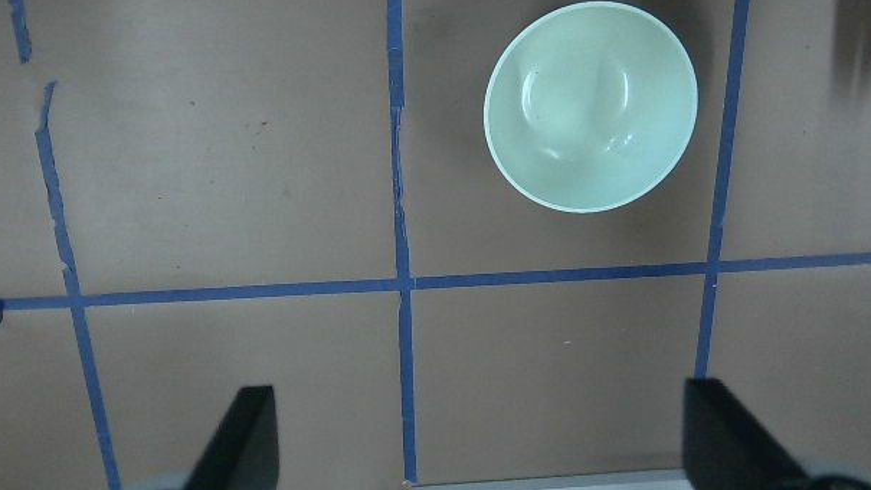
What's the planar correction from the current tool axis to the green bowl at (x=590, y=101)? [centimeters]

right: 10.2 cm, then up: 6.1 cm

Looking down the gripper's axis, how far ahead of the tips is the green bowl? [centimeters]

approx. 31.8 cm

